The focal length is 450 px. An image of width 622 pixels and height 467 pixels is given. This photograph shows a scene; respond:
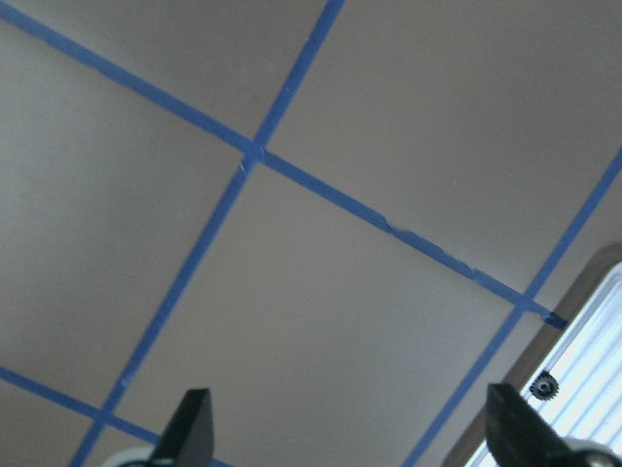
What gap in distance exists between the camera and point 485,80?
0.314 meters

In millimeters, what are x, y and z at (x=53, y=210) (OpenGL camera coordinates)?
(-181, 16, -315)

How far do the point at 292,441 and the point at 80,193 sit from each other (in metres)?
0.251

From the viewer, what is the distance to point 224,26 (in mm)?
295

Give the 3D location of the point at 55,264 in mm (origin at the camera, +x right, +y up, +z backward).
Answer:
(-184, -22, -324)

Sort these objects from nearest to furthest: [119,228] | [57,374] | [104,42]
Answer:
[104,42]
[119,228]
[57,374]

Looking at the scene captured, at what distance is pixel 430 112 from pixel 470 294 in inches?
5.59

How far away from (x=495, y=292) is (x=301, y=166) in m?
0.179

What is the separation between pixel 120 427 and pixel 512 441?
0.325 metres

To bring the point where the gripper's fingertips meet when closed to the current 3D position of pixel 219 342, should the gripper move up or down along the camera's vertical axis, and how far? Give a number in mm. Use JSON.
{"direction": "down", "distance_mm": 26}

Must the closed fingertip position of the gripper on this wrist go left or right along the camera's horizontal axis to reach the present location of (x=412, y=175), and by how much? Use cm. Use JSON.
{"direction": "right", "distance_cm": 6.0}

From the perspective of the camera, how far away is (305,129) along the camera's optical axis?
31.4cm

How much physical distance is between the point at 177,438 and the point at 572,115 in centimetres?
33.3

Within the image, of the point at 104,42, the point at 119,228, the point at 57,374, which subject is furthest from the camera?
the point at 57,374

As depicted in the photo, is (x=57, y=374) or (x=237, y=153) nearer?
(x=237, y=153)

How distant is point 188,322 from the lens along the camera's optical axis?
34.0 centimetres

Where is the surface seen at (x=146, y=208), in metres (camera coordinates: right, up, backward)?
(-0.118, 0.018, -0.319)

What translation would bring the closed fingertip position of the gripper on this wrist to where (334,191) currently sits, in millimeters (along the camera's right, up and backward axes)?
(4, 88, -165)

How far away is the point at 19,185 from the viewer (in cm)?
31.0

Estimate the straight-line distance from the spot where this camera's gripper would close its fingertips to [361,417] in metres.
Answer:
0.230

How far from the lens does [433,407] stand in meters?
0.371

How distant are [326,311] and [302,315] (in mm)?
18

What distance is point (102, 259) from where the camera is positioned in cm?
32.5

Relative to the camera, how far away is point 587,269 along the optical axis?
0.352 metres

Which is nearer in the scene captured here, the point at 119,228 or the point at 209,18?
the point at 209,18

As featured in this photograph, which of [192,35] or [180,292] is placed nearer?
[192,35]

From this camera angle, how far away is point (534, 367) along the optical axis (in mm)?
365
